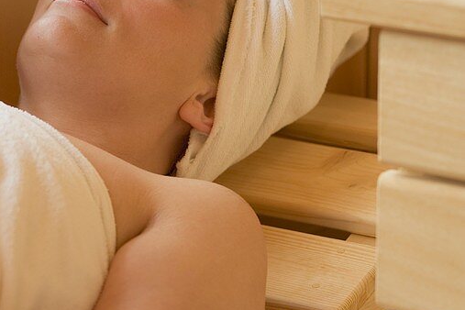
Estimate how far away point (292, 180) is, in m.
1.88
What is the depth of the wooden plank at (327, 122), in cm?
200.3
